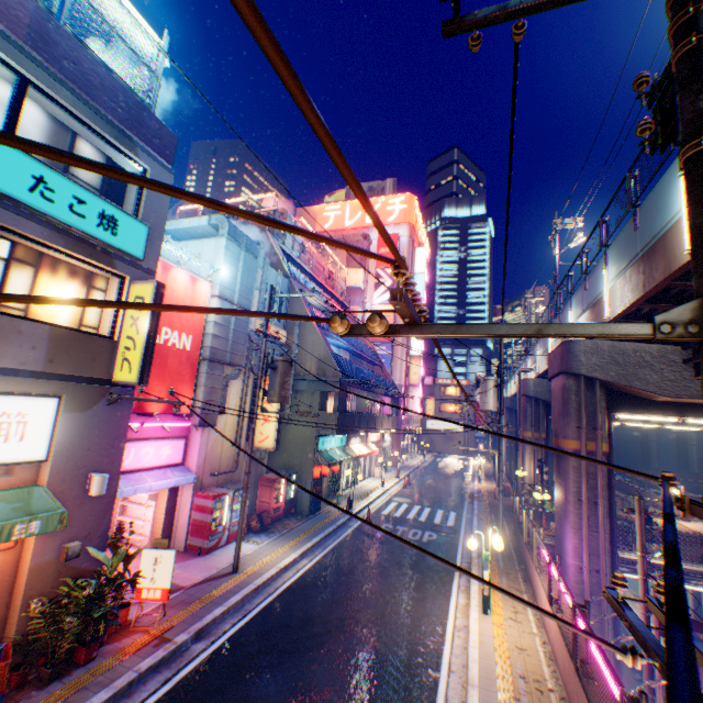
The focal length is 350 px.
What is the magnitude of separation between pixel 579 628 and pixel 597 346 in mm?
14951

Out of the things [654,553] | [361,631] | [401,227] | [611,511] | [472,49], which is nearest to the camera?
[472,49]

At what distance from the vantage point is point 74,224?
24.5 ft

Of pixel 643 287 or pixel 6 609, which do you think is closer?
pixel 6 609

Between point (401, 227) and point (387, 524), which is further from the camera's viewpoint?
point (401, 227)

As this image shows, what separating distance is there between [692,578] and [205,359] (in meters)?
23.2

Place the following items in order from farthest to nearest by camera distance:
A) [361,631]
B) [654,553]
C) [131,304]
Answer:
[654,553], [361,631], [131,304]

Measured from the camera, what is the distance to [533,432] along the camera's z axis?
27391 mm

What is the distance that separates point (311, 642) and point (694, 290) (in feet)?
34.7

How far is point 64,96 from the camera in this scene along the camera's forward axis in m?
7.30

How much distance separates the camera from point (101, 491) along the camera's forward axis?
7770 millimetres

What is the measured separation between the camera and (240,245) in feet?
48.6

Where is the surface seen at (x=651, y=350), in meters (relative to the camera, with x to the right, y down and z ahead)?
(11.81, -0.02, 13.82)

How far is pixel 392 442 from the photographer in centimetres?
3897

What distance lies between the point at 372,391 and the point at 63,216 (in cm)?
2406

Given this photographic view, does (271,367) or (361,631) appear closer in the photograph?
(361,631)

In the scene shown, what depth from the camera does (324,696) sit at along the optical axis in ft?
23.4

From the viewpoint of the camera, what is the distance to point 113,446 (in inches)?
332

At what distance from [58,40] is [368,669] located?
15017 millimetres

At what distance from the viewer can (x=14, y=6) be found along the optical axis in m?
6.48

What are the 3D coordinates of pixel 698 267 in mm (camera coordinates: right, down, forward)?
(1999, -485, 2027)

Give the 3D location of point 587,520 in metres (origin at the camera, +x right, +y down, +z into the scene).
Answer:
(9.23, 6.60, 13.77)

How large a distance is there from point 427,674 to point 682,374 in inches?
541
